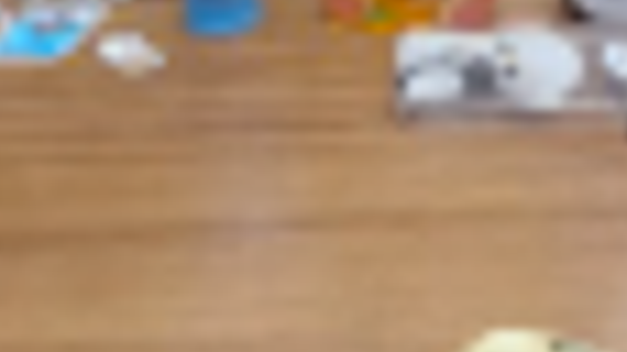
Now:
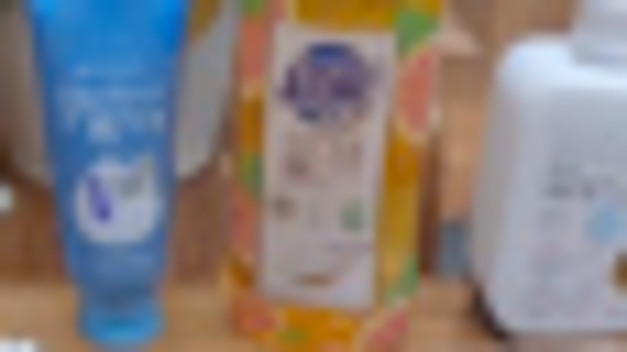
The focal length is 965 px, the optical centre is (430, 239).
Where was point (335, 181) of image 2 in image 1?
out of view
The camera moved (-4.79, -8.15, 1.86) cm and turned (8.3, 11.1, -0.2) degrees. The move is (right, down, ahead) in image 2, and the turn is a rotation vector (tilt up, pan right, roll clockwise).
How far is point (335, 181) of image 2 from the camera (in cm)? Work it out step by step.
Match in image 1: out of view, so can't triangulate
Estimated depth ≈ 37.9 cm
